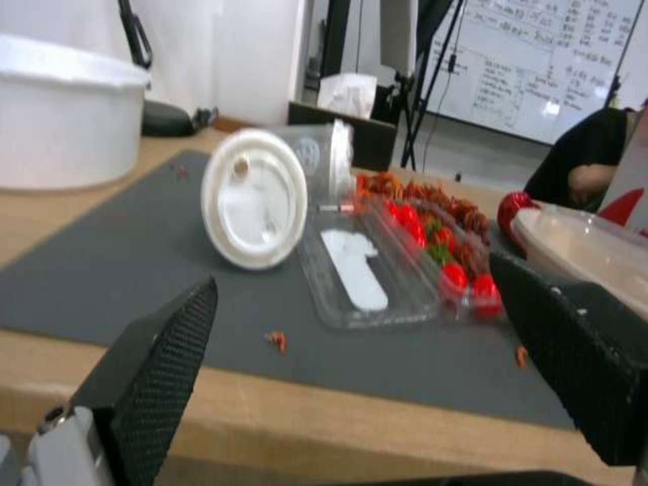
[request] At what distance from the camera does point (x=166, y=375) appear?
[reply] 8.4 centimetres
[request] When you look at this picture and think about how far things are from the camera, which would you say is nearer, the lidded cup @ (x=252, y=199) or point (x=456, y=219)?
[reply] the lidded cup @ (x=252, y=199)
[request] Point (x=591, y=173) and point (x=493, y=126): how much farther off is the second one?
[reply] 96.4 centimetres
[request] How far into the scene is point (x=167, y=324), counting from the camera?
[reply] 8.7 centimetres
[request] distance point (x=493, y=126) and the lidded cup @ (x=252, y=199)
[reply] 266.5 centimetres
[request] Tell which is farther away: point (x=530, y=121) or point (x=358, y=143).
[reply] point (x=530, y=121)
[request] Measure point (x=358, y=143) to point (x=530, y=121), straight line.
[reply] 240.2 centimetres
